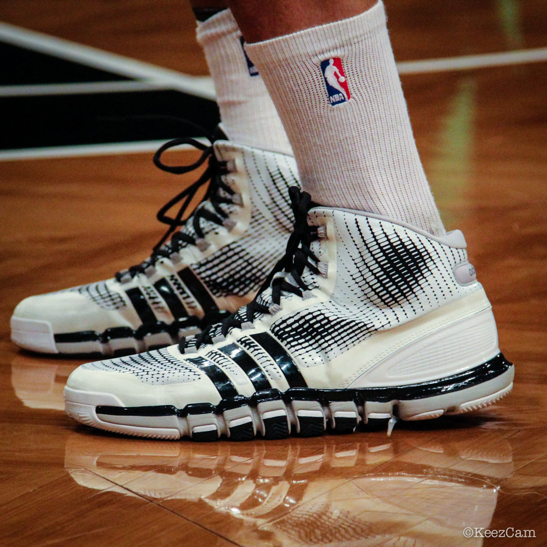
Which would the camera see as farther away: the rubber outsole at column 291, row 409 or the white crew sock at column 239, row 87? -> the white crew sock
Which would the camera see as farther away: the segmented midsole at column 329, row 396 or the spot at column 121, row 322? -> the spot at column 121, row 322
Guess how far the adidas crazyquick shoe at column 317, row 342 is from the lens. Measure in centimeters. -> about 89.5 cm
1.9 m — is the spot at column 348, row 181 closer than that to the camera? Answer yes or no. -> yes
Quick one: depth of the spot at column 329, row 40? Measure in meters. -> about 0.862 m
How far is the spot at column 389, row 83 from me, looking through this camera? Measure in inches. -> about 34.9 in
